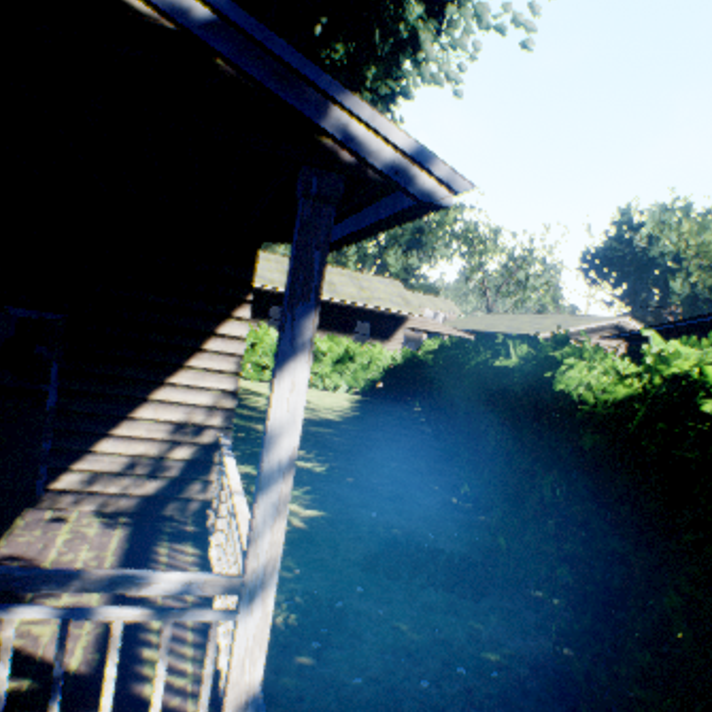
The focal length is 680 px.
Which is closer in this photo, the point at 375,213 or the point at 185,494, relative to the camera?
the point at 375,213

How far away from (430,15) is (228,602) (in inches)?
882

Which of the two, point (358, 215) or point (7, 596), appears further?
point (7, 596)

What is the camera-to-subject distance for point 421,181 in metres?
3.59

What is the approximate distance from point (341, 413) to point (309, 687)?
18.1 meters

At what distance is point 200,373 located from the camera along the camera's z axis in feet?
29.0

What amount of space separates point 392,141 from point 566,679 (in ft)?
14.2

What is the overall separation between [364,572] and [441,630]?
62.1 inches

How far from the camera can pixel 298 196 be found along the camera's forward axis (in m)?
4.09

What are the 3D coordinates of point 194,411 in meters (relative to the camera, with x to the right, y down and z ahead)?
(-1.92, 0.71, 8.86)

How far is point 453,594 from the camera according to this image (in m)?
7.52

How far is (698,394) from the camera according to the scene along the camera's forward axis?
4083 millimetres

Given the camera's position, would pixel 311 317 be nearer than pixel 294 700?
Yes

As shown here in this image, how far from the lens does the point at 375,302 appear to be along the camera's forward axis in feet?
134

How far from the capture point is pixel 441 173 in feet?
11.5

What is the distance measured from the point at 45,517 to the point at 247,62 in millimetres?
6500

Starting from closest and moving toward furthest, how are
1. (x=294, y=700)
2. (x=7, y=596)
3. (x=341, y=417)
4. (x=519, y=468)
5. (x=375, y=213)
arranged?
1. (x=375, y=213)
2. (x=294, y=700)
3. (x=7, y=596)
4. (x=519, y=468)
5. (x=341, y=417)

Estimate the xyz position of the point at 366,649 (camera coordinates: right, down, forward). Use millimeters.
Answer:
(123, 2597, 5934)

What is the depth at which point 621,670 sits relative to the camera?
13.7ft

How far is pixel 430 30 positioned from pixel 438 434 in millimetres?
11664

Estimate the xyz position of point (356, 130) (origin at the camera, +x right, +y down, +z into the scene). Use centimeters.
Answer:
(3, -112, 350)

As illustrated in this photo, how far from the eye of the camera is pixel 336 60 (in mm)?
17745

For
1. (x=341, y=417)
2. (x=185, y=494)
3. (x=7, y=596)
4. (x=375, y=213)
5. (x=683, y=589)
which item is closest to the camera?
(x=683, y=589)
